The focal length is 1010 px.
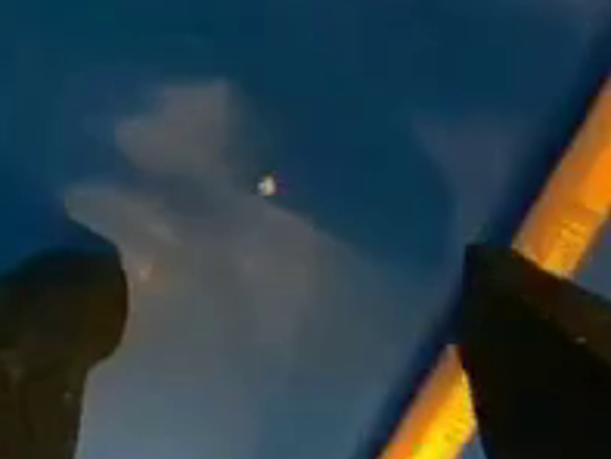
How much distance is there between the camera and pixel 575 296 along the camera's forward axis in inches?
3.70

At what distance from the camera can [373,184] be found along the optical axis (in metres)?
0.11

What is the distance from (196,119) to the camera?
0.340 feet

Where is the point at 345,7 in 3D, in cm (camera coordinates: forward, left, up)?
(10.3, -0.4, 2.3)

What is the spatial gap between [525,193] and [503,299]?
27 millimetres

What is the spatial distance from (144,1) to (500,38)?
0.04 metres

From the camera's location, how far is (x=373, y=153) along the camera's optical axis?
112 millimetres

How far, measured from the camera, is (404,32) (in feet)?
0.35

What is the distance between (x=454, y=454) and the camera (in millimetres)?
132

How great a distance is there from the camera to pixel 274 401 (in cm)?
12.4

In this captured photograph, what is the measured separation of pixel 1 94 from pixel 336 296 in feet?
0.15

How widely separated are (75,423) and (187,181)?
0.090 feet

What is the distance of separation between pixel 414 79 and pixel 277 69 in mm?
15

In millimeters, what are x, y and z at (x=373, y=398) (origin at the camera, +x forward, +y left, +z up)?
(128, -8, -20)

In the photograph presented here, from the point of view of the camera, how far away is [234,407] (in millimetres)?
123

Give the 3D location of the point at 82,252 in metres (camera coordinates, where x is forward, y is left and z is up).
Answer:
(0.105, 0.024, -0.002)

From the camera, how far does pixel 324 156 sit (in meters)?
0.11
